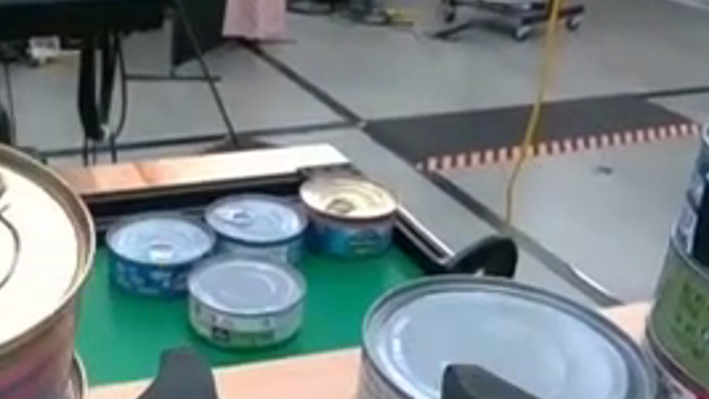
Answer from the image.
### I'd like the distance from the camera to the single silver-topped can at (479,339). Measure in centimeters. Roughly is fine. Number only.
27

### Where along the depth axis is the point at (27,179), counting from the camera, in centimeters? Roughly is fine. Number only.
18

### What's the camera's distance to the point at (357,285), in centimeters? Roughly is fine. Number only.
71

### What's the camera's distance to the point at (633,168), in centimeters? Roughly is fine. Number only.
331

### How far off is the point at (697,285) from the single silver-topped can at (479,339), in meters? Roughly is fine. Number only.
0.06

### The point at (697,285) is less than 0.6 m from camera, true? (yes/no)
Yes

